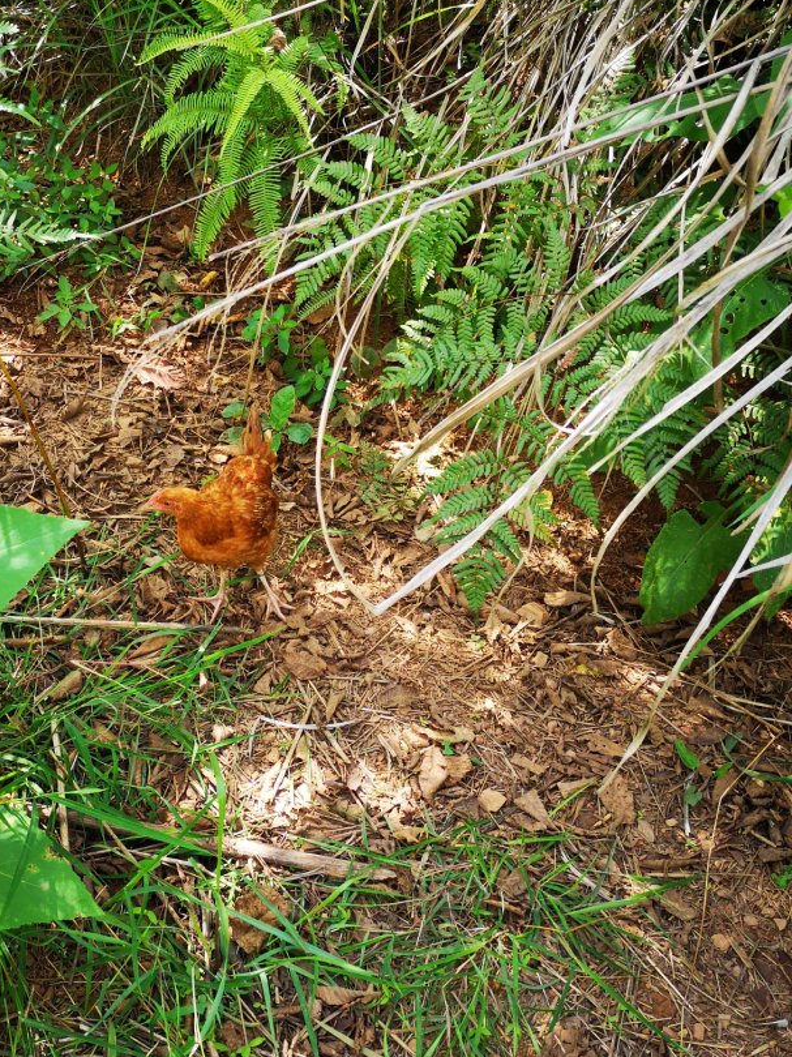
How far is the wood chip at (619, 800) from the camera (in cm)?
214.6
